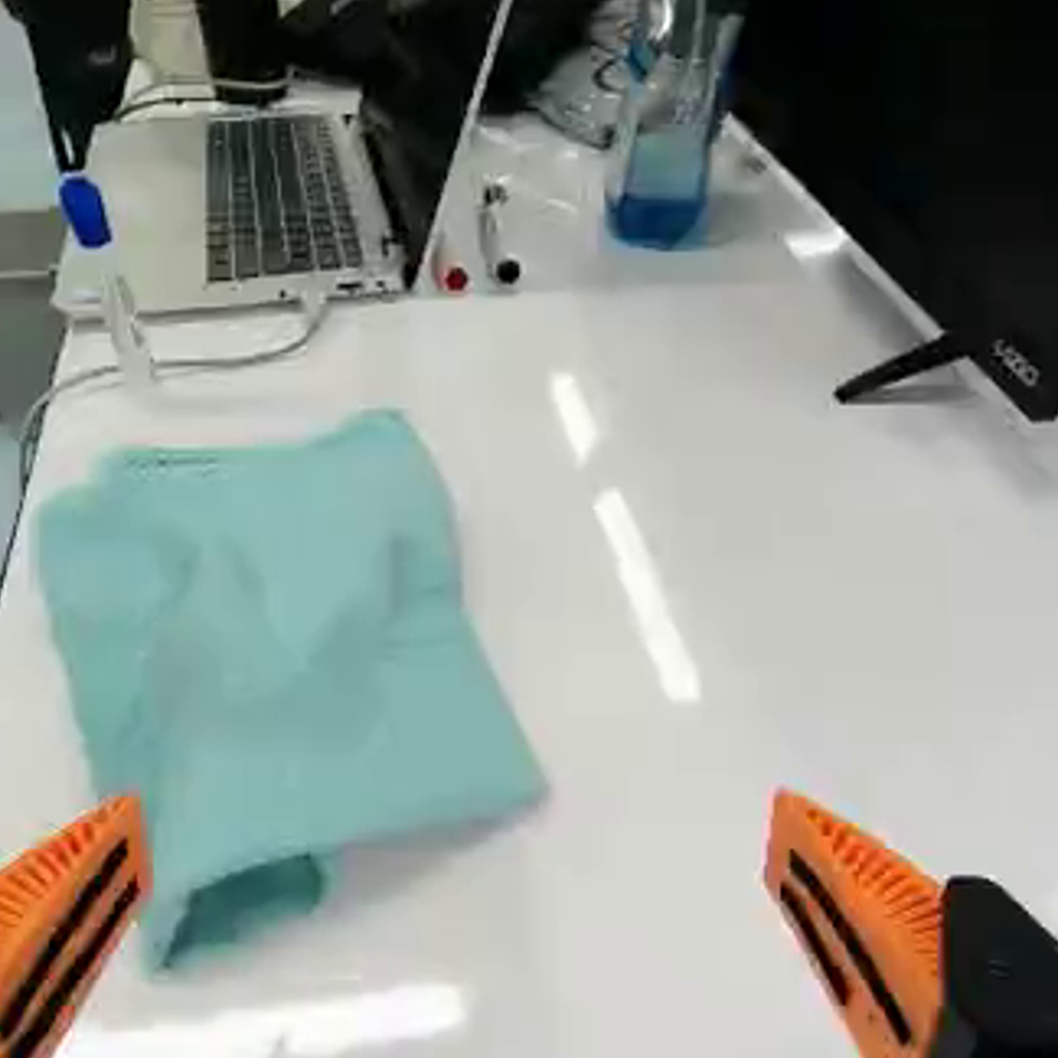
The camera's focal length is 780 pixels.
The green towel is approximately sixteen centimetres in width.
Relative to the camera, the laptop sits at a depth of fifty-six centimetres.
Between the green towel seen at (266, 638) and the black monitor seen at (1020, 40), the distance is forty-two centimetres.
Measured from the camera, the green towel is thirty-one centimetres away.
